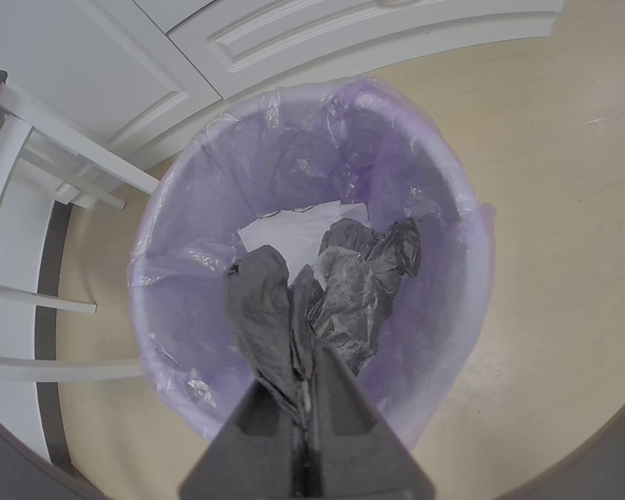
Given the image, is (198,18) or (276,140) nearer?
(276,140)

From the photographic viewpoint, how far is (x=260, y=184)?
20.0 cm

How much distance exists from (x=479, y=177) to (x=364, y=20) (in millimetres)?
328

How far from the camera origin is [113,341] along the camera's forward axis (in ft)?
1.638

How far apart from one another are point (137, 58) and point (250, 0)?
230 mm

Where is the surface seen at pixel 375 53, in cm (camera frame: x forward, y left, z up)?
(37.3, -13.1, 38.5)

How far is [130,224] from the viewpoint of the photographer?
57.0 centimetres

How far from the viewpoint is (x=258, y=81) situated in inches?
15.62

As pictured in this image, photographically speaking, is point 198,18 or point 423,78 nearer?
point 198,18

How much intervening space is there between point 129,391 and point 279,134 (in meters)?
0.666

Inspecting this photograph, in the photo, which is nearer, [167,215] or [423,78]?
[167,215]

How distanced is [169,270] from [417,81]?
0.515 m

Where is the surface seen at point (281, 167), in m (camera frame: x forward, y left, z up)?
(0.187, 0.025, 0.067)

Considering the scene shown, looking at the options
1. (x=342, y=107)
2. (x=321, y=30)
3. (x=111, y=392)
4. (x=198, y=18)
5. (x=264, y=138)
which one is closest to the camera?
(x=342, y=107)

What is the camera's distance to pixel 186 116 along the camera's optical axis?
44.5 cm

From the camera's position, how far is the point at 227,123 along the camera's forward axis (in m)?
0.156

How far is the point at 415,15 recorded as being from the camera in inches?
11.27

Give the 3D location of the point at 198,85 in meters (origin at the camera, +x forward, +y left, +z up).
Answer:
(0.374, 0.227, 0.322)

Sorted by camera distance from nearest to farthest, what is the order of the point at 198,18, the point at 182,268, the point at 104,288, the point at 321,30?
1. the point at 182,268
2. the point at 198,18
3. the point at 321,30
4. the point at 104,288

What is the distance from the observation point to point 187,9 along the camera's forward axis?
0.226 meters

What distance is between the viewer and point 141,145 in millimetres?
491

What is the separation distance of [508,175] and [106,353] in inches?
38.41

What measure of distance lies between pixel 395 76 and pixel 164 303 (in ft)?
1.764
